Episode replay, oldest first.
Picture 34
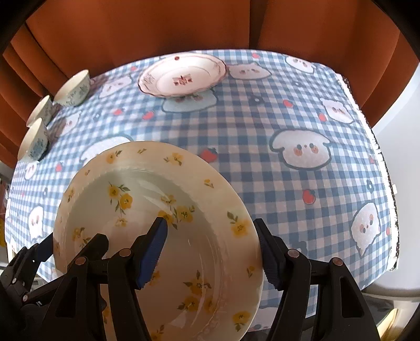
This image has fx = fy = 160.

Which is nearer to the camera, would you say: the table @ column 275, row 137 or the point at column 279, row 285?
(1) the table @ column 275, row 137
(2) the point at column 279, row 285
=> (2) the point at column 279, row 285
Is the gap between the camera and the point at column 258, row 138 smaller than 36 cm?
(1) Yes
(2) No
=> (1) Yes
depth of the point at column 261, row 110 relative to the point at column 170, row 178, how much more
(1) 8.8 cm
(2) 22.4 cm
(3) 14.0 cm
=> (3) 14.0 cm
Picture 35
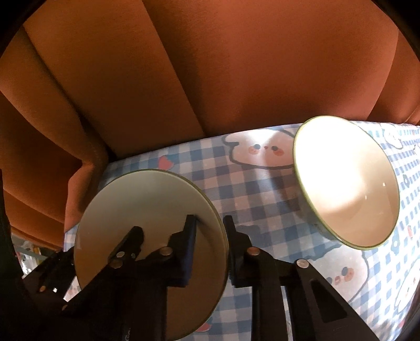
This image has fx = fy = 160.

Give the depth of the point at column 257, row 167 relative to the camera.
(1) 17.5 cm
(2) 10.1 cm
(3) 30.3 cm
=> (1) 17.5 cm
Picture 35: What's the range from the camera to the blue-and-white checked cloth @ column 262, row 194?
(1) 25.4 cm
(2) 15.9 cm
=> (2) 15.9 cm
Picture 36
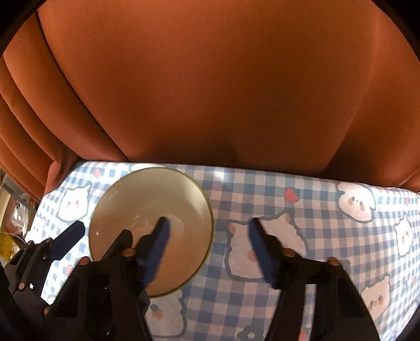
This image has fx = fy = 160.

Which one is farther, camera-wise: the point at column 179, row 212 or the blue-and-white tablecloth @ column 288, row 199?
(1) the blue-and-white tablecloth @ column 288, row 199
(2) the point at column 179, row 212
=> (1) the blue-and-white tablecloth @ column 288, row 199
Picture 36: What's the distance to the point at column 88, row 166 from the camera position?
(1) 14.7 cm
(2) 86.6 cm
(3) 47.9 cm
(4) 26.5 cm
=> (4) 26.5 cm
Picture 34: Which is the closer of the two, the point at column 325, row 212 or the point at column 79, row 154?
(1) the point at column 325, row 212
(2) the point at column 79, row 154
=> (1) the point at column 325, row 212
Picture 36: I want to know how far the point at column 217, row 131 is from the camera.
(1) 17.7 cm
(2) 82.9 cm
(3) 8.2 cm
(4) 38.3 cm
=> (1) 17.7 cm
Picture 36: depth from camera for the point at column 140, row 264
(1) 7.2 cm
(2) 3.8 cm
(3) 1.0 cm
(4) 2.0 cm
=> (1) 7.2 cm
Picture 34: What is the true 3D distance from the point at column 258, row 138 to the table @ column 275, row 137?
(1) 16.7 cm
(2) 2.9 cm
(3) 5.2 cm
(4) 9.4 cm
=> (2) 2.9 cm
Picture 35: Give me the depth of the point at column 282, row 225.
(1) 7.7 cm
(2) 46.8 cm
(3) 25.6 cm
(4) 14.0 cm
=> (4) 14.0 cm
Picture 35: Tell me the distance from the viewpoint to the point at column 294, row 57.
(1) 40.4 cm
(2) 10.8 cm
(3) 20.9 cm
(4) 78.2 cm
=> (2) 10.8 cm
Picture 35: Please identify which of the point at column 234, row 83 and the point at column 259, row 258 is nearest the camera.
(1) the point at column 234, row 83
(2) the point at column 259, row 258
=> (2) the point at column 259, row 258
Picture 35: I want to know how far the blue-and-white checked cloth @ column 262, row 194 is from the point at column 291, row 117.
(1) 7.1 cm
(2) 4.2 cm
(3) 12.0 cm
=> (3) 12.0 cm
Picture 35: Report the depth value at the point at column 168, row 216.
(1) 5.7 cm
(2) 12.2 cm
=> (2) 12.2 cm
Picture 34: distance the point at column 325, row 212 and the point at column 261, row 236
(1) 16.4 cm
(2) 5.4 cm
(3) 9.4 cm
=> (1) 16.4 cm
